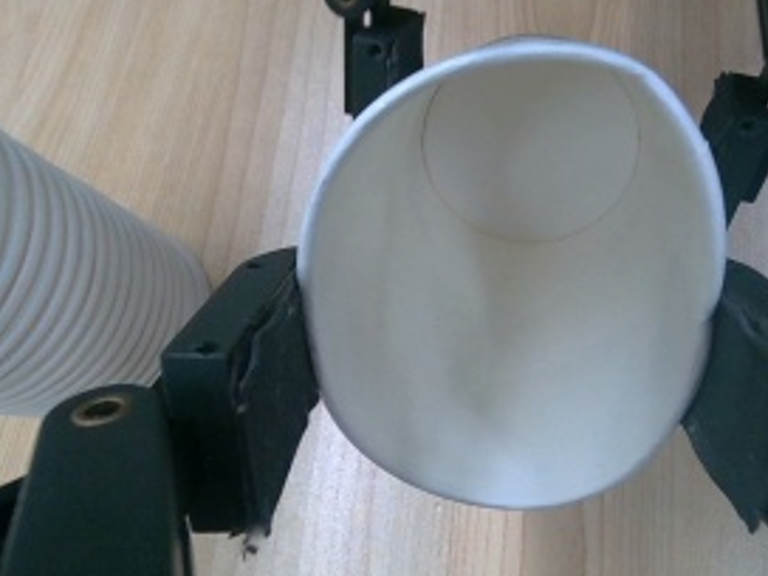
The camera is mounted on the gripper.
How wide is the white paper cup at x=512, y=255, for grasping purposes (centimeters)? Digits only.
6.2
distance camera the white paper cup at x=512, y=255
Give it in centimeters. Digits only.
15.0
